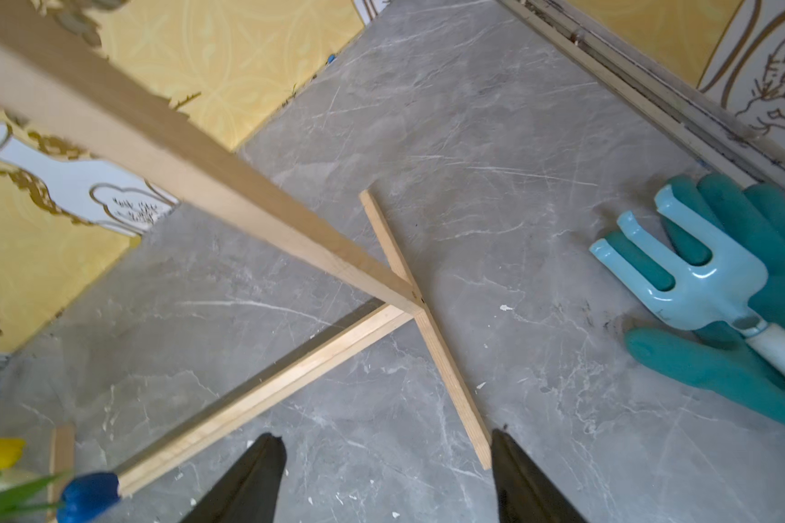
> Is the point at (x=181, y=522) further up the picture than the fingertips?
No.
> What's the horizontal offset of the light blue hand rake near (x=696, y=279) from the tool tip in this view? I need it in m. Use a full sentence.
The left/right gap between the gripper fingers and the light blue hand rake near (x=696, y=279) measures 0.231m right.
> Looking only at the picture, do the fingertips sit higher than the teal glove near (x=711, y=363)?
No.
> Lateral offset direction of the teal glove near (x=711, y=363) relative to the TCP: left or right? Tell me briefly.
The teal glove near (x=711, y=363) lies to the gripper's right.
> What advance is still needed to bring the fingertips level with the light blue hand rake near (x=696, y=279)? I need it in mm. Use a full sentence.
Moving straight along its axis, the tool tip reaches the level of the light blue hand rake near (x=696, y=279) after 139mm.
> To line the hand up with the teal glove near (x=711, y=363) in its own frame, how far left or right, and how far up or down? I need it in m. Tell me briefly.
It's 0.215m right and 0.049m down.
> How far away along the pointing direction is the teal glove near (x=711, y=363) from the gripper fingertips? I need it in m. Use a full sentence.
For the fingertips to be even with the teal glove near (x=711, y=363), the arm must advance 0.093m.
